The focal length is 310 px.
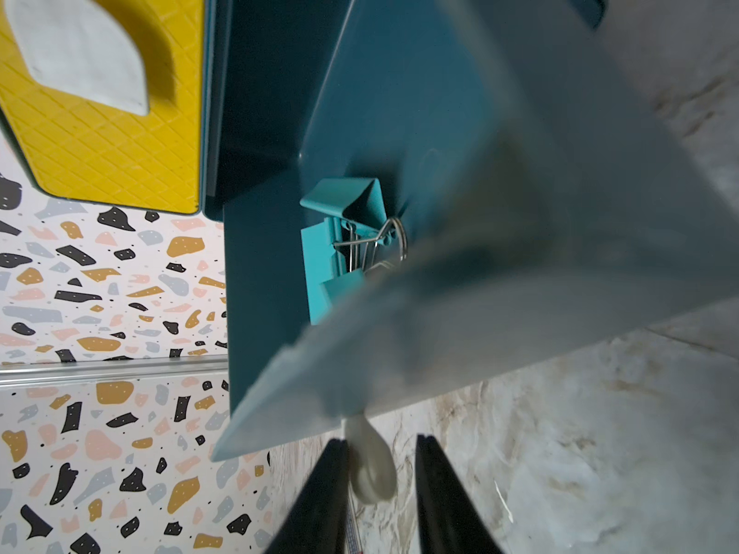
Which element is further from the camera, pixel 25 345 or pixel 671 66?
pixel 25 345

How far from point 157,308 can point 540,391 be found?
0.678 m

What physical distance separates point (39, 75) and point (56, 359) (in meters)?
0.782

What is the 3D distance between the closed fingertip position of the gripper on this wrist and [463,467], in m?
0.124

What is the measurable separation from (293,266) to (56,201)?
0.428m

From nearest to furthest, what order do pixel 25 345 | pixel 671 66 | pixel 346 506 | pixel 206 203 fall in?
pixel 346 506 < pixel 671 66 < pixel 206 203 < pixel 25 345

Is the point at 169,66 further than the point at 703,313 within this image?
Yes

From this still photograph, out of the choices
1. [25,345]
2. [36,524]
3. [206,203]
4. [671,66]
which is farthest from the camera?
[25,345]

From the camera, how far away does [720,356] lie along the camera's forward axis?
95mm

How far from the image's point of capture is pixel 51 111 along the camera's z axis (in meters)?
0.130

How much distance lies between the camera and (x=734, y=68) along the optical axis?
9.5cm

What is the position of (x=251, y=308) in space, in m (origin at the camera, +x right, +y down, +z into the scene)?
(-0.068, 0.017, 0.184)

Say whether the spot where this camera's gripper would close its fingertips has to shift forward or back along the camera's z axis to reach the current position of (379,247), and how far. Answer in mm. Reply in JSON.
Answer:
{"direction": "forward", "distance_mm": 42}

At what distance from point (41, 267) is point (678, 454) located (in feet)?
2.366

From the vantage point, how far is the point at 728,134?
96mm

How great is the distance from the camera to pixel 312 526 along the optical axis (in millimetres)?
62

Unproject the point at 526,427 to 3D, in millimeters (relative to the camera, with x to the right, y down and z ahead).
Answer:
(80, 71, 154)

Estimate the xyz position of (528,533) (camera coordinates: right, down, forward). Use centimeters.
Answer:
(7.9, 11.8, 15.0)

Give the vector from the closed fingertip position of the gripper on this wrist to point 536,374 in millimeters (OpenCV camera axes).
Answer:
(78, -5, 55)

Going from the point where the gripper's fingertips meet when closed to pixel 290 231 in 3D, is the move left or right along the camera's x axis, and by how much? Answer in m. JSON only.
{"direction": "left", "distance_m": 0.059}

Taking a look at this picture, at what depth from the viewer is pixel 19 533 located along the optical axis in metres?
0.542

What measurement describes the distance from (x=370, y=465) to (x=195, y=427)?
0.787m

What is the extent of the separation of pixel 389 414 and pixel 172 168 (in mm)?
227

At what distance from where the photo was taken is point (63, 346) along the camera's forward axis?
0.631 metres

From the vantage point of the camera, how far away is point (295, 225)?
221 mm

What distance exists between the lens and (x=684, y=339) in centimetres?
10.3

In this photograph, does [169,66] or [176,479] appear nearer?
[169,66]
